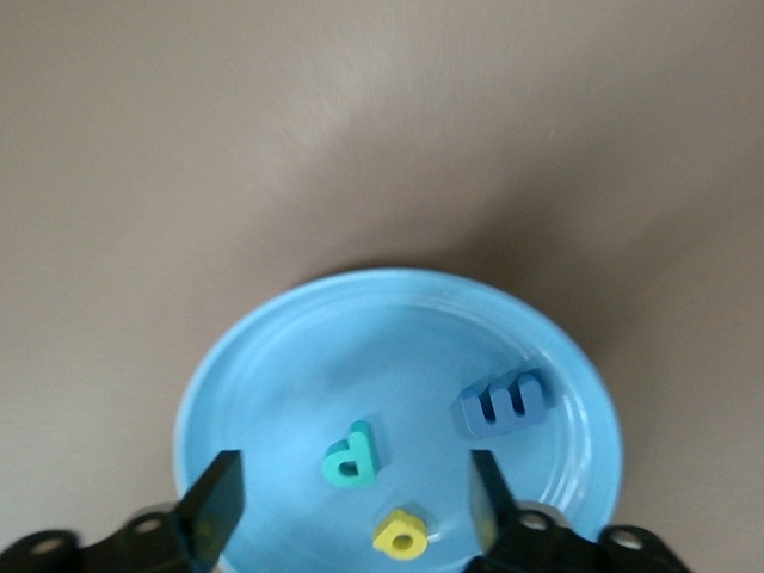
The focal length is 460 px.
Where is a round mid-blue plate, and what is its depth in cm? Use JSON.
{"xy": [383, 346], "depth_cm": 20.6}
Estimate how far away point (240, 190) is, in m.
0.196
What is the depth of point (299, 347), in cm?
20.4
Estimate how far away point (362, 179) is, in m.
0.193
